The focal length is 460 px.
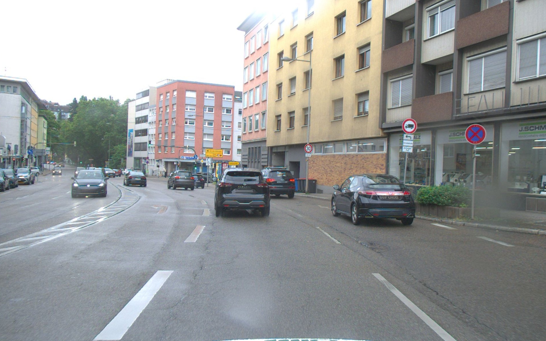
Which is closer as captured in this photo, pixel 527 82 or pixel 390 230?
pixel 390 230

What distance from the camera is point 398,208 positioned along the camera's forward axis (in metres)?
12.7

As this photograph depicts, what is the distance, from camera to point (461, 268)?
24.4 feet

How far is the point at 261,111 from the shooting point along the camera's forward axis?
1912 inches

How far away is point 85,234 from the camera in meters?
10.9

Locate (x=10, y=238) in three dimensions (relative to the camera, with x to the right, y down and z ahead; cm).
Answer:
(-595, 147, 1054)

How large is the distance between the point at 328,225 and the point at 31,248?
7.57 meters

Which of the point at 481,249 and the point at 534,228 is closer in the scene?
the point at 481,249

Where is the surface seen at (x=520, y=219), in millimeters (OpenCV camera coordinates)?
(7356, 1389, 13711)

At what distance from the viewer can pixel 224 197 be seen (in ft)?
48.3

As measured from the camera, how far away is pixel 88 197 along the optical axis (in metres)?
25.2

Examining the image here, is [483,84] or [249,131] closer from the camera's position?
[483,84]

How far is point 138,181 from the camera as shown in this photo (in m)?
44.4

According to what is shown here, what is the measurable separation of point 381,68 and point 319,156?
1014 cm

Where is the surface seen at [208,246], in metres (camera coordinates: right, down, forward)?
(-1.32, 1.48, 9.42)

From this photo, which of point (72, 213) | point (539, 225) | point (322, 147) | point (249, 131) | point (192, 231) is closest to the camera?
point (192, 231)

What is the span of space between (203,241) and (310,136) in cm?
2606

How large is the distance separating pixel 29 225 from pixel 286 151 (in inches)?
1199

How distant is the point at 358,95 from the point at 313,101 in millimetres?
6427

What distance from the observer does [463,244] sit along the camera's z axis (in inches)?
389

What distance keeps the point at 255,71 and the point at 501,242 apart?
4273 centimetres

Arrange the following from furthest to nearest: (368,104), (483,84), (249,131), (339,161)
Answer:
(249,131), (339,161), (368,104), (483,84)

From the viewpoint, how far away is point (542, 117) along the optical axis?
55.2 feet
